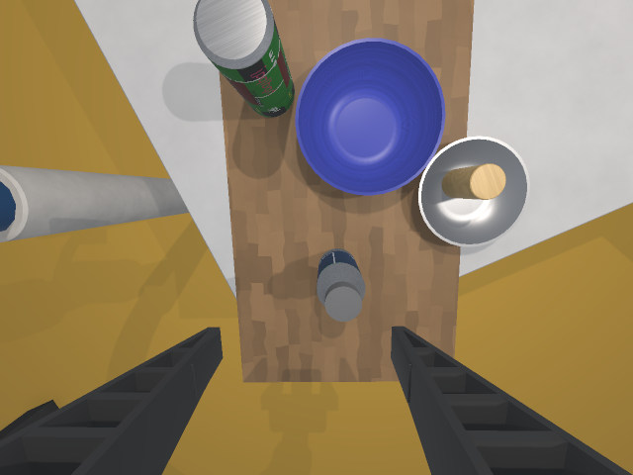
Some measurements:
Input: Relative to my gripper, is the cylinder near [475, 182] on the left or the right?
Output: right
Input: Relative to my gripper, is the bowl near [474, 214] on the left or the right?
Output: right
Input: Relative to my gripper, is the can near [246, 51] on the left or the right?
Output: left
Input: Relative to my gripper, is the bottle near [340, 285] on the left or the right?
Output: right
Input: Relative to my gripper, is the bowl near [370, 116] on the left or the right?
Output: right
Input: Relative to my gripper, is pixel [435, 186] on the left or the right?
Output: right
